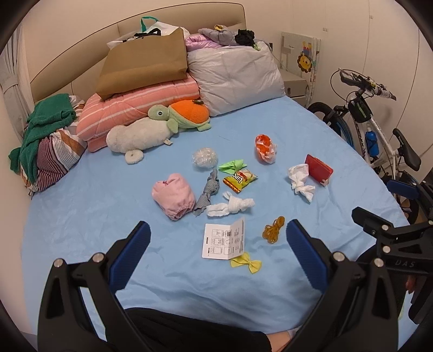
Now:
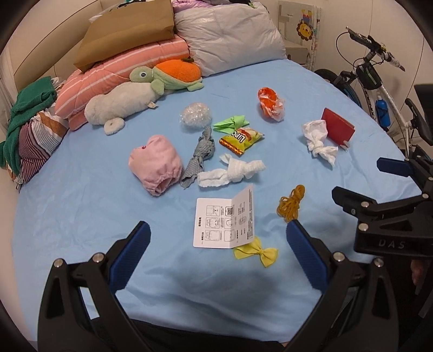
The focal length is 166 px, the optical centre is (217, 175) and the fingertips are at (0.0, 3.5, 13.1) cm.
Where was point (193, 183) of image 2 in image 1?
[203, 213]
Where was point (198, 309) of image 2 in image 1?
[203, 302]
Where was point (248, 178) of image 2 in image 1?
[242, 210]
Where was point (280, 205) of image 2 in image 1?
[265, 231]
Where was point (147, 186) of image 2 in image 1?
[169, 213]
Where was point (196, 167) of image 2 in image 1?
[205, 201]
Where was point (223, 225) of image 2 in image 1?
[223, 243]
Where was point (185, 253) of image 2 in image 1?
[196, 262]
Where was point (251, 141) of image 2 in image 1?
[247, 181]
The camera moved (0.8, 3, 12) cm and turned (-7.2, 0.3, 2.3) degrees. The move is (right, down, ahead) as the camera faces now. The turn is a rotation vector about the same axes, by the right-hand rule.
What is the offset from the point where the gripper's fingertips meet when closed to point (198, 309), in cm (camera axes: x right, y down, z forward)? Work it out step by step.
In image 1: (203, 302)
Lens distortion: too large to triangulate
Depth by eye ≈ 19.8 cm
Right of the camera ≈ -3.1 cm
Down from the camera ≈ 21.1 cm
From the fingertips = (right, down, depth) - fingertips = (-3.1, 21.1, 19.8) - (0.0, 3.5, 13.1) = (-3.1, 17.6, 6.7) cm
If I closed now, would that point be between the fingertips? no
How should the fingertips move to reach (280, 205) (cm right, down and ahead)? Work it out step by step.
In image 1: (265, 231)
Lens distortion: too large to triangulate
Depth by eye ≈ 27.2 cm
Right of the camera ≈ 10.9 cm
Down from the camera ≈ 5.2 cm
From the fingertips = (right, down, depth) - fingertips = (10.9, 5.2, 27.2) - (0.0, 3.5, 13.1) = (10.9, 1.7, 14.1) cm
If I closed now, would that point be between the fingertips? no
